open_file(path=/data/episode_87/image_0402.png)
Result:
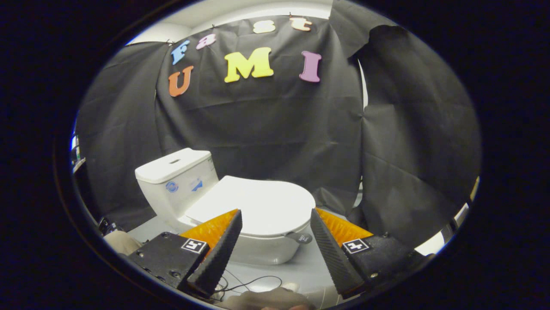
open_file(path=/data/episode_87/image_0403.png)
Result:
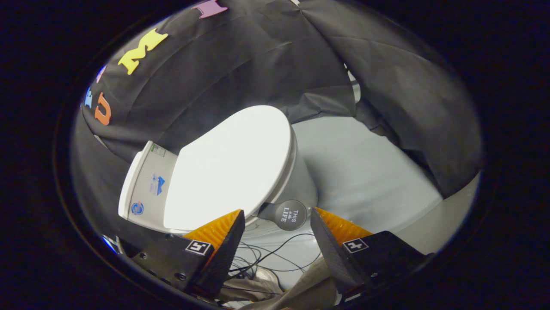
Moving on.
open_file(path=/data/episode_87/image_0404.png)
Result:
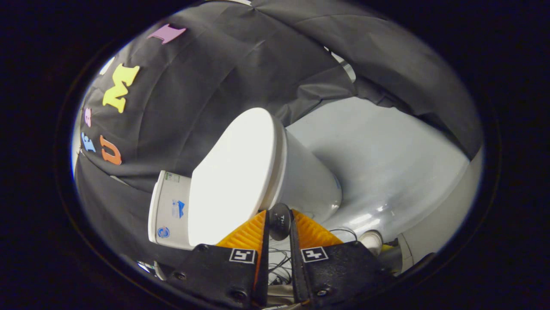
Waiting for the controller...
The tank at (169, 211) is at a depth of 356 mm.
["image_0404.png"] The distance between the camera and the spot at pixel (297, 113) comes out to 870 mm.
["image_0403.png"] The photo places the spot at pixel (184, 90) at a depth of 596 mm.
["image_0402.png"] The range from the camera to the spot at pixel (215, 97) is 930 mm.
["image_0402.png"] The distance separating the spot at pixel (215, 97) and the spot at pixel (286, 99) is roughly 569 mm.
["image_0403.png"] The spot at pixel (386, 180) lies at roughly 422 mm from the camera.
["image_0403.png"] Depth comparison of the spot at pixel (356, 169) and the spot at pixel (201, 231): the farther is the spot at pixel (356, 169).
